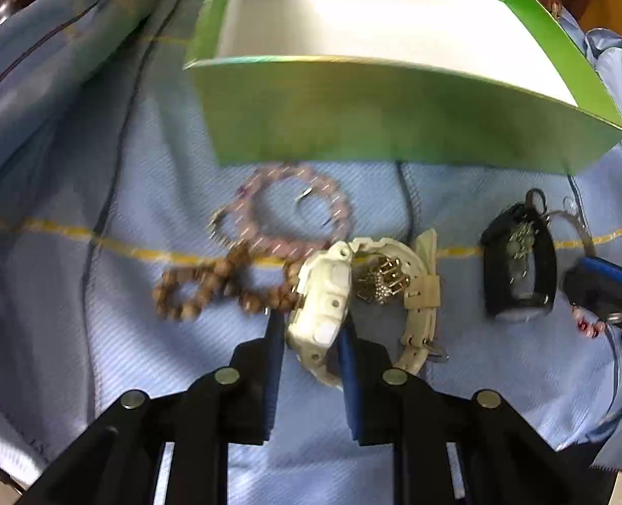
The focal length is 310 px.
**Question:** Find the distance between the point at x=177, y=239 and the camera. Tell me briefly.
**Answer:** From the lens, the point at x=177, y=239 is about 0.144 m away.

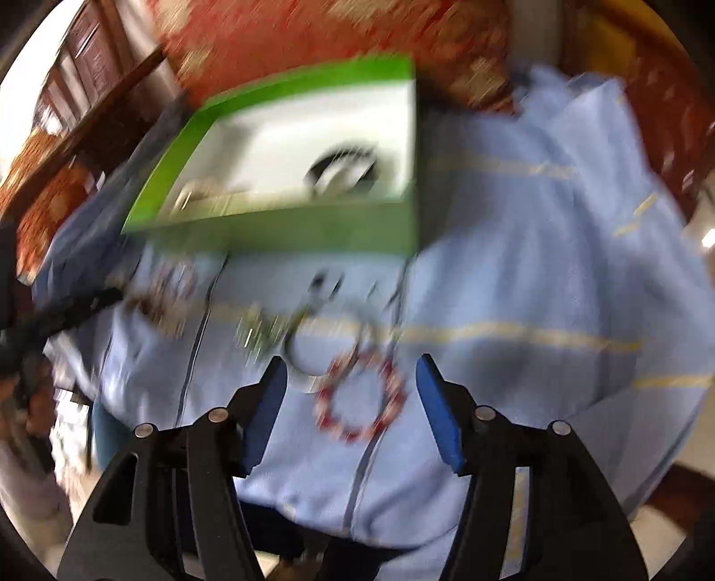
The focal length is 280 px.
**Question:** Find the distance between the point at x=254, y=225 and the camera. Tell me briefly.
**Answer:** From the lens, the point at x=254, y=225 is about 0.169 m away.

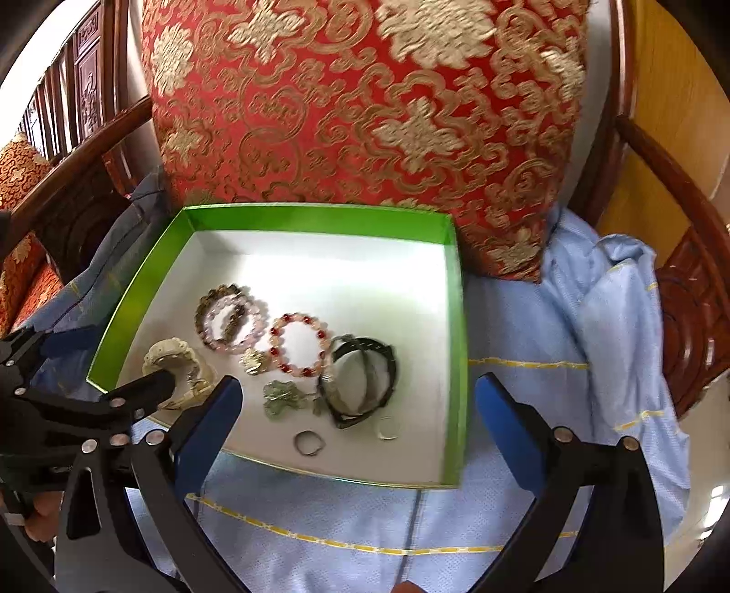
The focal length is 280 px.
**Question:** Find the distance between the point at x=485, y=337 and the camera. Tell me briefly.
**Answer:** From the lens, the point at x=485, y=337 is about 0.235 m away.

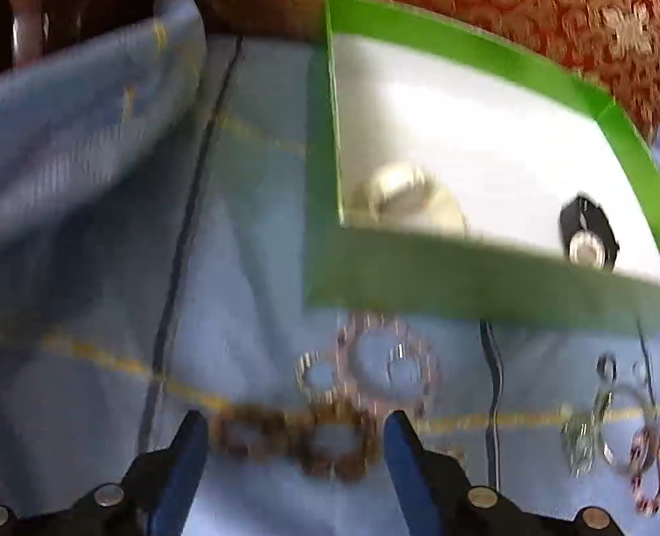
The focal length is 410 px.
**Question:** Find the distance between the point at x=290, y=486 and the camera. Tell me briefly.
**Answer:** From the lens, the point at x=290, y=486 is about 0.147 m away.

